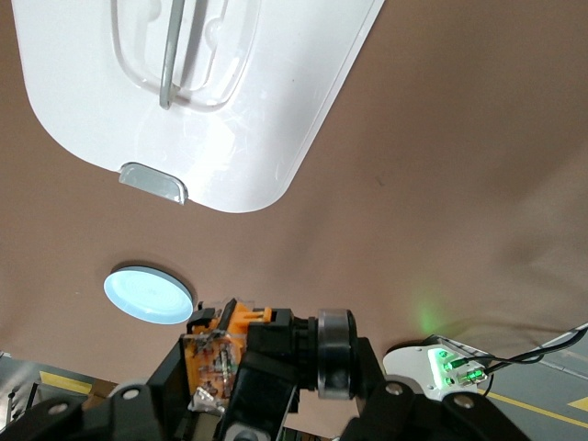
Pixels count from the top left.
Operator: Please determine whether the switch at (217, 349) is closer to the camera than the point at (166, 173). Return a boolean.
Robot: true
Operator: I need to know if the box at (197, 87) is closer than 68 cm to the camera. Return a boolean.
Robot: true
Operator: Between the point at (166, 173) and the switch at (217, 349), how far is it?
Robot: About 244 mm, straight-line.
